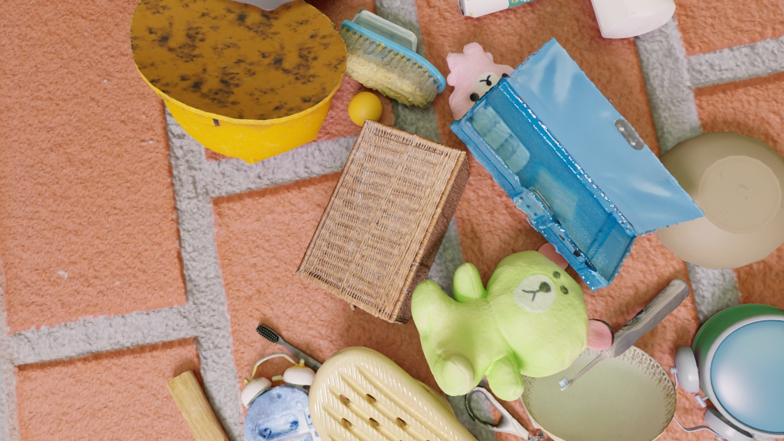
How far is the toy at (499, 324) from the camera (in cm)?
57.7
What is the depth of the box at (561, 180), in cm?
55.3
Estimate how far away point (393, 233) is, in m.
0.546
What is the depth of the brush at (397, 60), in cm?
65.2
